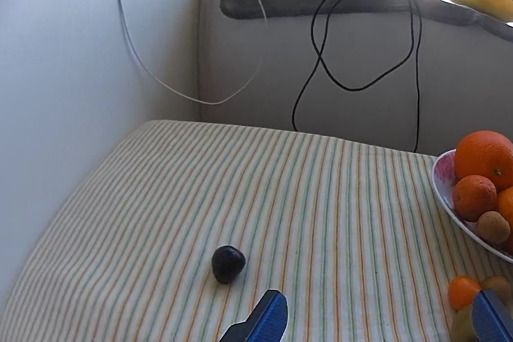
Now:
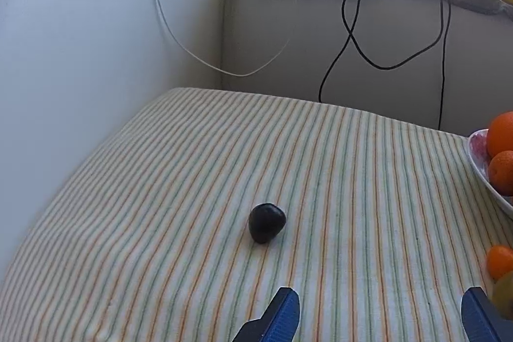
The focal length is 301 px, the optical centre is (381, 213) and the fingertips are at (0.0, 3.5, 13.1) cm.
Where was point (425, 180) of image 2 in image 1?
[389, 209]
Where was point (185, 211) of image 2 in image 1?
[156, 252]
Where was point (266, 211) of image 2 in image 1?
[226, 253]
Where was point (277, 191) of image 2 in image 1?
[240, 229]
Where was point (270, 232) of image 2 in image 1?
[231, 273]
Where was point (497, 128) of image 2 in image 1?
[464, 149]
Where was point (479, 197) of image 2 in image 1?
[446, 224]
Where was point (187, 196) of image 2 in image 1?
[157, 237]
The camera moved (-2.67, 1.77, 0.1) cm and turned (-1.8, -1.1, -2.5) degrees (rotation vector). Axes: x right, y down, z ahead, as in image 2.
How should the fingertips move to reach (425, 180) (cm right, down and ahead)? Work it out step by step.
Same point in image 1: (389, 209)
Lens distortion: small
With the camera's turn undone = (389, 209) rotated by (1.8, 1.1, 2.5) degrees = (395, 200)
Disparity in x = 395 − 425 = -30 px
Pixels from centre = 395 − 381 = 14 px
Depth = (focal length × move right − pixels from centre × move ahead) ÷ disparity = (301 × (-2.67) − 14 × 0.1) ÷ (-30) = (-803.67 − 1.4) ÷ (-30) = -805.07 ÷ (-30) = 26.8 cm
Right of the camera = (x − centre x) × depth ÷ focal length = (425 − 381) × 26.8 ÷ 301 = 3.9 cm
Down from the camera = (y − centre y) × depth ÷ focal length = (180 − 213) × 26.8 ÷ 301 = -2.9 cm
Offset = (right, down, depth) − fingertips = (3.9, -2.9, 26.8) − (0.0, 3.5, 13.1) = (3.9, -6.4, 13.7) cm
Between the fingers? no
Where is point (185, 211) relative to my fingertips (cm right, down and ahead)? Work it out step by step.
Same point in image 1: (156, 252)
Lens distortion: too large to triangulate
Depth by eye ≈ 17.6 cm
Right of the camera ≈ -13.5 cm
Down from the camera ≈ -0.2 cm
Offset = (right, down, depth) − fingertips = (-13.5, -0.2, 17.6) − (0.0, 3.5, 13.1) = (-13.5, -3.7, 4.5) cm
Between the fingers? no
